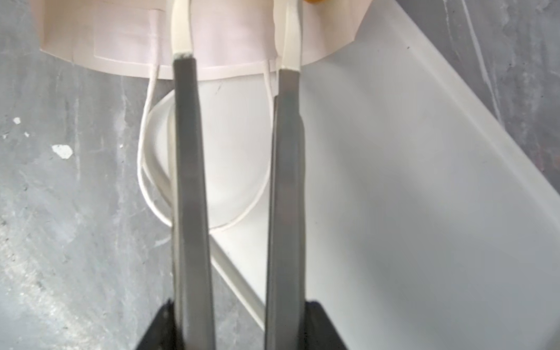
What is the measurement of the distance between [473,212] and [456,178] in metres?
0.026

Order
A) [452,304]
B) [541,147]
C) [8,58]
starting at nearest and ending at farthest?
[8,58], [452,304], [541,147]

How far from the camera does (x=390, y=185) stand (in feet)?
0.901

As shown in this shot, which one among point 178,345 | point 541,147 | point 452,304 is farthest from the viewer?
point 541,147

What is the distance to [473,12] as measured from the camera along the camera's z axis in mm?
303

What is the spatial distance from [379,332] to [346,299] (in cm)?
3.0

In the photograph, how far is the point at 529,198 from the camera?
0.302m

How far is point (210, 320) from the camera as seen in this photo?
0.088m

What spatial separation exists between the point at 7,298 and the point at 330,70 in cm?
25.9

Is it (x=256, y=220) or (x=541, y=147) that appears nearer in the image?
(x=256, y=220)

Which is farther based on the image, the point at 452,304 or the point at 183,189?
the point at 452,304

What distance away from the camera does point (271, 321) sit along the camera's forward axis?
3.54 inches

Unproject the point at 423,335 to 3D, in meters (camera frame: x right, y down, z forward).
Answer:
(0.095, 0.100, 0.276)

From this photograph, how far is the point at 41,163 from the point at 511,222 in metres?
0.340

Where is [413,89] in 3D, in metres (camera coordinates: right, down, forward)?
(0.101, -0.064, 0.282)

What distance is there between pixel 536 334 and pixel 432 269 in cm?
8.9

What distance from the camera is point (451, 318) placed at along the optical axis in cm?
28.2

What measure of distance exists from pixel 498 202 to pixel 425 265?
0.248 feet

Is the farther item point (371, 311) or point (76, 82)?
point (371, 311)

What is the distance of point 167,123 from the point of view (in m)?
0.236

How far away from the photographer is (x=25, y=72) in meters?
0.217

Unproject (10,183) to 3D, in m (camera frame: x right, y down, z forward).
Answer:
(-0.176, 0.006, 0.215)

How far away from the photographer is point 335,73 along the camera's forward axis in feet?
0.877
